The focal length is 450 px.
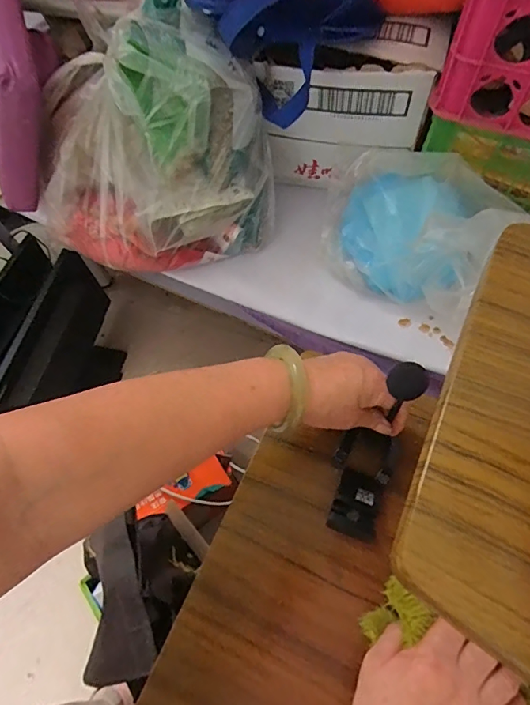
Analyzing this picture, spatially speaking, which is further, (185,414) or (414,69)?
(414,69)

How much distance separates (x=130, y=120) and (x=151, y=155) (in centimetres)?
5.0

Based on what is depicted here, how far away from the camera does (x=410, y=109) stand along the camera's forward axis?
631mm

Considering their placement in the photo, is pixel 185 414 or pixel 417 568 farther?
pixel 185 414

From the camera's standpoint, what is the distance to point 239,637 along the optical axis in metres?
0.389

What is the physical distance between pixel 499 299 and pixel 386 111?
514 mm

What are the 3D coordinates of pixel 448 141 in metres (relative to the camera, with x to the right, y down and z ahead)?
(0.258, -0.297, 0.624)

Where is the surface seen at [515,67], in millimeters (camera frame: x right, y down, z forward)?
(286, -326, 505)

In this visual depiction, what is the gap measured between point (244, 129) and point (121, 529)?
0.558m

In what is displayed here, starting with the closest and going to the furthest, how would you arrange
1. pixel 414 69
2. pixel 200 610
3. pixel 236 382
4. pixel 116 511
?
pixel 116 511
pixel 236 382
pixel 200 610
pixel 414 69

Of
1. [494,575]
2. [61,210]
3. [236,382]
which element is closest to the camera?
[494,575]

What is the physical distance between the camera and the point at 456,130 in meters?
0.612

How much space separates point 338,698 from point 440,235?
50.8 cm

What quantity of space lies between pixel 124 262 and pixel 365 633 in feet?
1.957

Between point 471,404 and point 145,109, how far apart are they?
53.1 centimetres

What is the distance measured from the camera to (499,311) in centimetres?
24.3

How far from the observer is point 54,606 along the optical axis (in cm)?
105.7

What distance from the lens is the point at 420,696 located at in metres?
0.323

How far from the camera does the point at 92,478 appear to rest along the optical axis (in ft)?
0.854

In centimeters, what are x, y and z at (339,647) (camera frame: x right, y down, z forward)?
(6.2, 24.6, 38.2)

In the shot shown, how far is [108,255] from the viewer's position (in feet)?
2.327

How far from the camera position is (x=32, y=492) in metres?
0.243
